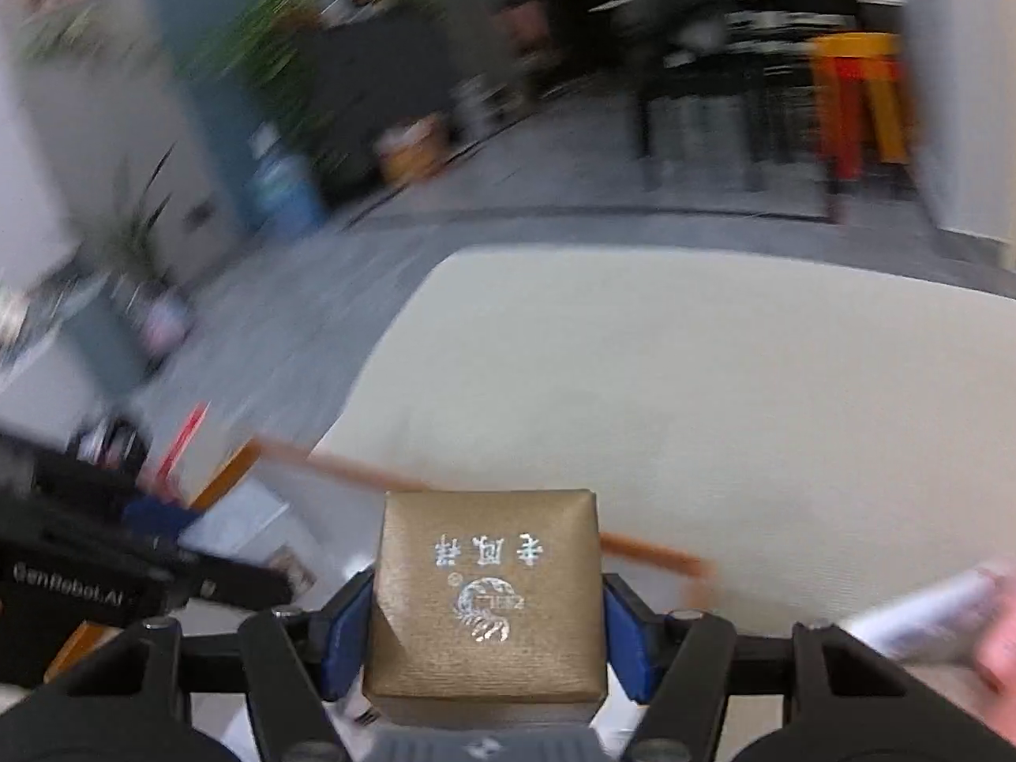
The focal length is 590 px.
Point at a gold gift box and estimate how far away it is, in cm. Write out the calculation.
Location: (487, 621)
Opposite edges: (374, 610), (602, 608)
Apparent size = sqrt((602 - 374)^2 + (610 - 608)^2) = 228 px
Physical size ≈ 4.5 cm
Depth = focal length * physical size / apparent size = 590 * 4.5 / 228 = 11.6 cm
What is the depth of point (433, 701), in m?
0.103
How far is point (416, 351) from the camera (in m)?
0.518
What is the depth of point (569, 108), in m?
3.313
